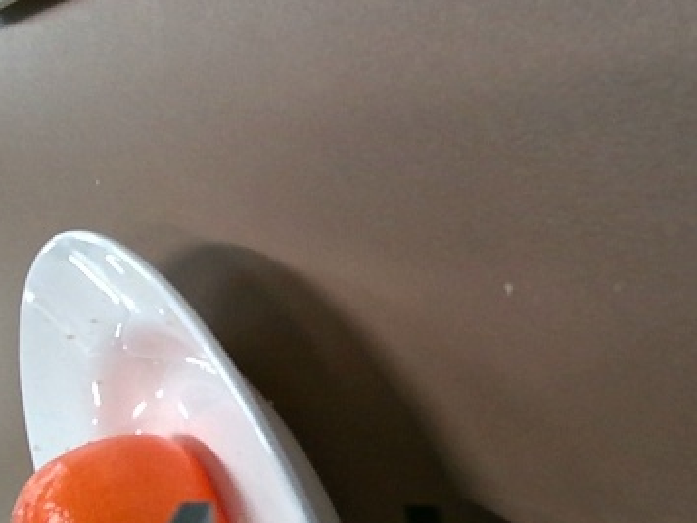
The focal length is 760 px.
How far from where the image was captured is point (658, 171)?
11.0cm

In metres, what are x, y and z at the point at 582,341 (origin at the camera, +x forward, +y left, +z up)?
(0.127, -0.040, -0.014)

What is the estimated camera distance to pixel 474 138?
0.137 m

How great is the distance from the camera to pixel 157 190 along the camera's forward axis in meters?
0.245

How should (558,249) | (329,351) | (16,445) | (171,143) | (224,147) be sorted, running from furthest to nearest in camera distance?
(16,445), (171,143), (224,147), (329,351), (558,249)

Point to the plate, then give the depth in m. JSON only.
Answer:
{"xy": [120, 330], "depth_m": 0.243}

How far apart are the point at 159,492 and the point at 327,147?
0.392 ft

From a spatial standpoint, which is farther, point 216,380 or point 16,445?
point 16,445

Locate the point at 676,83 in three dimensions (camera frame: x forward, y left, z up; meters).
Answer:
(0.106, -0.046, 0.025)

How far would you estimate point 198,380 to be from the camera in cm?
23.0

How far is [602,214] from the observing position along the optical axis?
0.119m

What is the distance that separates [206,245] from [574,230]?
12.9 cm

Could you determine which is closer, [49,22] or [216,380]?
[216,380]

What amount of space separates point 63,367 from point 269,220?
123 mm

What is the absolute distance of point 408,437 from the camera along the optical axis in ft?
0.555

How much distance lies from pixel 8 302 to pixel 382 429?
1.070ft

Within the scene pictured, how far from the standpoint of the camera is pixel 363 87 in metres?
0.157

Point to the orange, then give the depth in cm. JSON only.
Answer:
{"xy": [100, 516], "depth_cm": 21.5}

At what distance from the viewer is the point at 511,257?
136 millimetres
